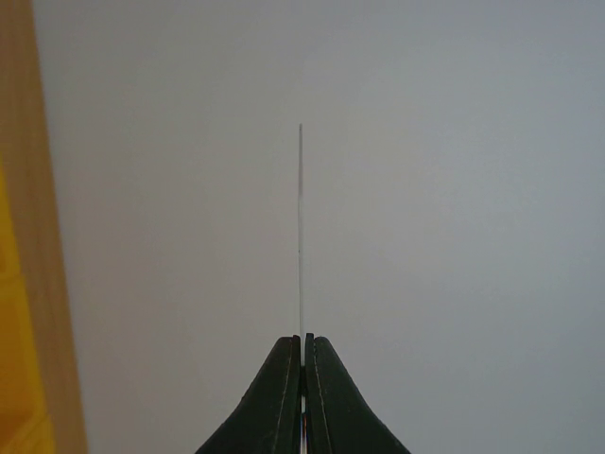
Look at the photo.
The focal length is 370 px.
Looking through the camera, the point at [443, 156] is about 436 mm away.
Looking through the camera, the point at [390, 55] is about 415 mm away.
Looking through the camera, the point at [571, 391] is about 495 mm away.
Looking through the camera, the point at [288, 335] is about 481 mm away.
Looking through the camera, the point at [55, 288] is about 421 mm away.
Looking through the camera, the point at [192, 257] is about 460 mm away.
